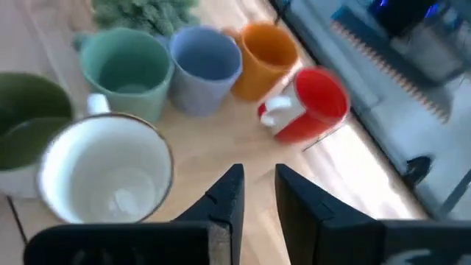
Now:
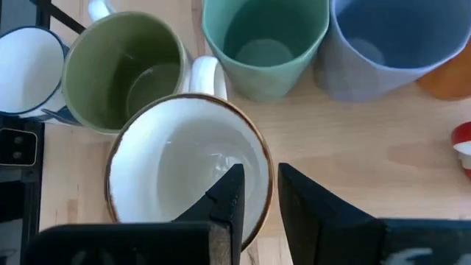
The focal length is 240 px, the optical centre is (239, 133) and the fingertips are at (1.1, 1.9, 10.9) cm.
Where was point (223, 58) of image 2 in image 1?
[107, 92]
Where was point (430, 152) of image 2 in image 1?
[255, 132]
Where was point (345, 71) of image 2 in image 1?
[190, 91]
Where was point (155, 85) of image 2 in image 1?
[31, 137]
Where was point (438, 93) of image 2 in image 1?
[245, 96]
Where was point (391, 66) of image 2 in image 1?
[213, 80]
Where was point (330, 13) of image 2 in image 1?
[171, 58]
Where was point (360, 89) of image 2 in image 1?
[203, 103]
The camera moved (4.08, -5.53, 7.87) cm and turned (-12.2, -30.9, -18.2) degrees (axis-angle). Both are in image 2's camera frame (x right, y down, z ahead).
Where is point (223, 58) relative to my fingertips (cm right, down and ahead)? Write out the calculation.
Same point in image 1: (107, 92)
Lens distortion: small
Corrected for the turn = (107, 92) rotated by (12.2, 30.9, 18.2) degrees = (268, 26)
Shift in x = 268 - 223 = 45 px
Pixels from centre = 268 - 239 = 29 px
Depth = (focal length * move right - pixels from centre * move ahead) / shift = (240 * 4.08 - 29 * 7.87) / 45 = (979.2 - 228.23) / 45 = 750.97 / 45 = 16.7 cm
Right of the camera = (x - centre x) * depth / focal length = (223 - 239) * 16.7 / 240 = -1.1 cm
Down from the camera = (y - centre y) * depth / focal length = (58 - 133) * 16.7 / 240 = -5.2 cm
From the fingertips = (right, down, depth) - fingertips = (-1.1, -5.2, 16.7) - (1.1, 1.9, 10.9) = (-2.2, -7.1, 5.8) cm
Would closing now pinch that exact spot? no
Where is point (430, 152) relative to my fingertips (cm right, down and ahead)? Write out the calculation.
Same point in image 1: (255, 132)
Lens distortion: small
Corrected for the turn = (255, 132) rotated by (12.2, 30.9, 18.2) degrees = (414, 104)
Shift in y = 104 - 152 = -48 px
Pixels from centre = 104 - 133 = -29 px
Depth = (focal length * move down - pixels from centre * move ahead) / shift = (240 * (-5.53) - (-29) * 7.87) / (-48) = (-1327.2 - (-228.23)) / (-48) = -1098.97 / (-48) = 22.9 cm
Right of the camera ≈ 18.5 cm
Down from the camera ≈ 1.8 cm
From the fingertips = (right, down, depth) - fingertips = (18.5, 1.8, 22.9) - (1.1, 1.9, 10.9) = (17.4, -0.1, 12.0) cm
Would closing now pinch that exact spot? no
